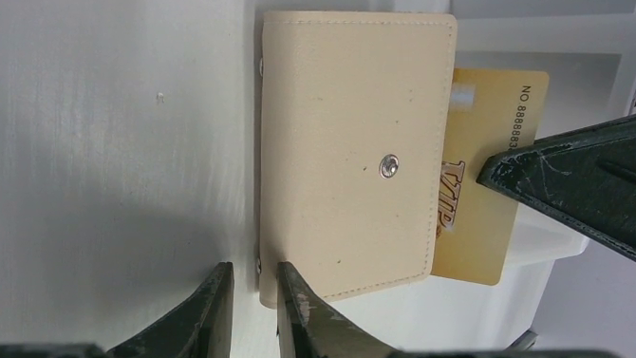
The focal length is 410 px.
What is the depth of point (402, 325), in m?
0.283
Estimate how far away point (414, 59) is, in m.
0.146
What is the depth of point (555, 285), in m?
0.673
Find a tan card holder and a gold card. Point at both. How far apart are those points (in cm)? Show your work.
Tan card holder: at (357, 65), depth ~ 13.9 cm
Gold card: at (496, 97), depth ~ 15.2 cm
Gap across the image ~ 5.6 cm
Depth gap = 15.2 - 13.9 = 1.3 cm
Straight-line distance = sqrt(gap across the image**2 + depth gap**2) = sqrt(5.6**2 + 1.3**2) = 5.7 cm
